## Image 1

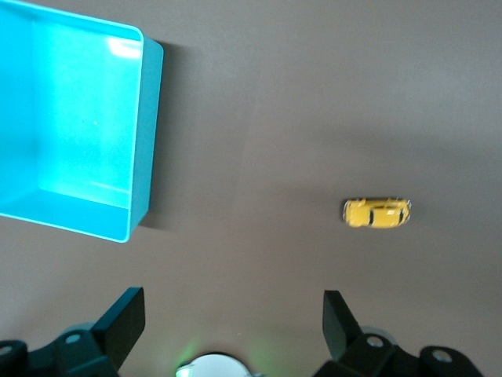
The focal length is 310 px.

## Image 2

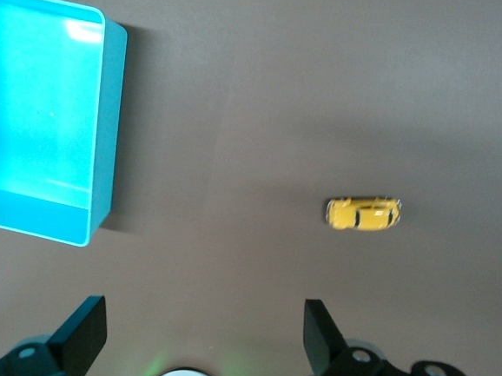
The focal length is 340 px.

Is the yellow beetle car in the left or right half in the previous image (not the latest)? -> right
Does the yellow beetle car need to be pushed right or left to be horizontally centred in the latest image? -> left
